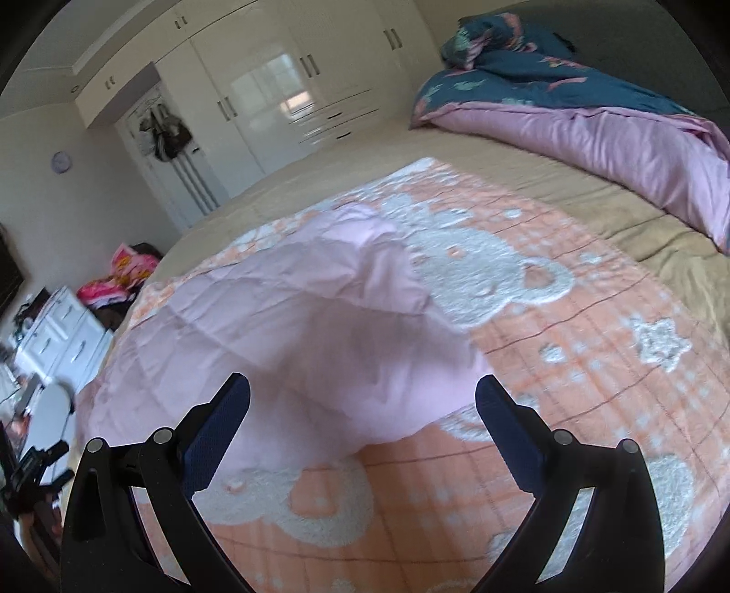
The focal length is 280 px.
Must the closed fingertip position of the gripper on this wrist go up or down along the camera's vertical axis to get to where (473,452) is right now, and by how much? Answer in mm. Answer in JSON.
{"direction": "down", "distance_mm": 68}

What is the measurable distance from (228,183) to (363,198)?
7.577 ft

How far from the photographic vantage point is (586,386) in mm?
149

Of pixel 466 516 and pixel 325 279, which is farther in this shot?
pixel 325 279

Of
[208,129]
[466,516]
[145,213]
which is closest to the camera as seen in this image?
[466,516]

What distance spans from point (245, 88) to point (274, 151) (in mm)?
698

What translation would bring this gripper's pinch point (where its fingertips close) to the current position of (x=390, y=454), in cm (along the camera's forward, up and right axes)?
(5.4, -7.7, 1.9)

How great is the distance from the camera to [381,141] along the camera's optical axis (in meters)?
1.05

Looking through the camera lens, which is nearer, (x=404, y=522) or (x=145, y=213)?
(x=404, y=522)

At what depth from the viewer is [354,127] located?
2.21m

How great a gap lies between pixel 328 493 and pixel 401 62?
288.0cm

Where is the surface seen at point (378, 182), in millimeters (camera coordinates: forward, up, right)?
(621, 277, 34)

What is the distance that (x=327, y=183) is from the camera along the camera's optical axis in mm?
801

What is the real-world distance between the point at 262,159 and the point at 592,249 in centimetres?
261.8

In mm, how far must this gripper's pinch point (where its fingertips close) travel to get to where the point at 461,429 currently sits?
101

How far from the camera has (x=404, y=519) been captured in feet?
0.47

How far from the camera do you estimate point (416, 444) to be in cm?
18.1

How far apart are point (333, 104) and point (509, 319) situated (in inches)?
100.51

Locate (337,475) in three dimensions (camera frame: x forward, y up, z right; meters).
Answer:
(0.170, -0.125, -0.018)

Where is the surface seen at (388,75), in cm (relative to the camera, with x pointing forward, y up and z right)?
(192.8, 203.4, 22.7)

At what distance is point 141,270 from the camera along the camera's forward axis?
1690 millimetres

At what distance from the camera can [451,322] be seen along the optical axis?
25.6cm

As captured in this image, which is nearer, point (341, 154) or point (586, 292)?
point (586, 292)

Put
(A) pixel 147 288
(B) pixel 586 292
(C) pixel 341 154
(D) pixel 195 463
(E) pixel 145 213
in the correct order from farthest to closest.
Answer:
1. (E) pixel 145 213
2. (C) pixel 341 154
3. (A) pixel 147 288
4. (B) pixel 586 292
5. (D) pixel 195 463

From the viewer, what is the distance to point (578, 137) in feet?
1.11

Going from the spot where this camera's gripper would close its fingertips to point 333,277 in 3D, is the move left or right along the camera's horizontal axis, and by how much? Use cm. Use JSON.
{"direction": "left", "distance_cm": 2.6}

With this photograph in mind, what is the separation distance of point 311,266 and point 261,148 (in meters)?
2.50
